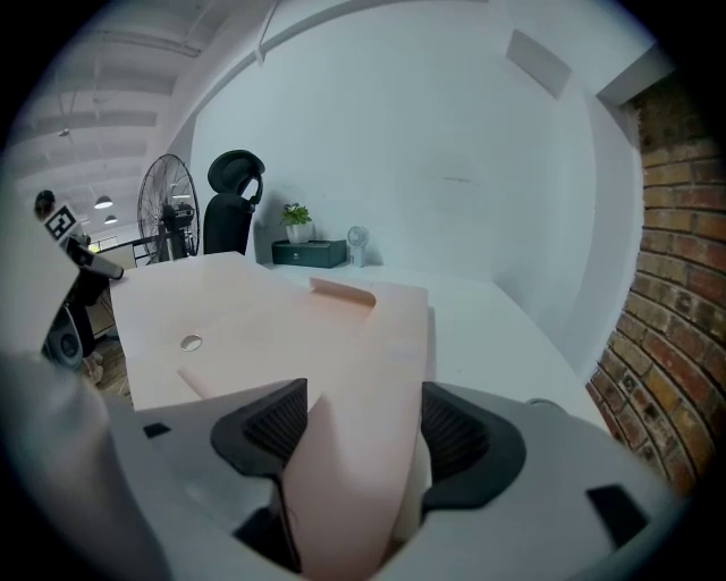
### Work out how far the point at x=440, y=238 is from the camera's viewpoint. Measure in cm. Don't use digits.
fifty centimetres

### How far is the point at x=413, y=162 from the point at x=307, y=238? Measure in cm. Don't use digits.
forty-five centimetres

### What's the z-distance of the point at x=480, y=287 from the camera? Measure in cm. Don't use digits.
forty-two centimetres

### What's nearer the camera in this picture, the point at x=413, y=162 or the point at x=304, y=224?
the point at x=413, y=162

### Distance from camera to the point at x=307, y=238: does it exceed 40 centimetres? Return a boolean.
true

